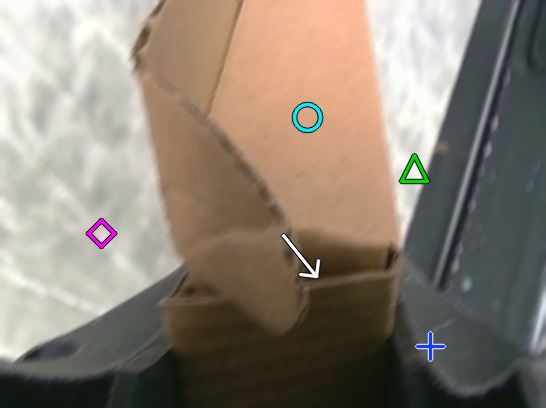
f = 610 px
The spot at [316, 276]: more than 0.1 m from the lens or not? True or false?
False

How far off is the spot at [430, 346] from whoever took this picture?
0.078 m

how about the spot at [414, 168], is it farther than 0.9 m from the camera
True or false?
False

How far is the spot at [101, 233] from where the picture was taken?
0.327 m

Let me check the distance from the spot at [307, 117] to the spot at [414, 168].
0.289 m

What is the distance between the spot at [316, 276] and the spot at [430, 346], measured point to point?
0.017 m

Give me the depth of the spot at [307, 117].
0.098 m

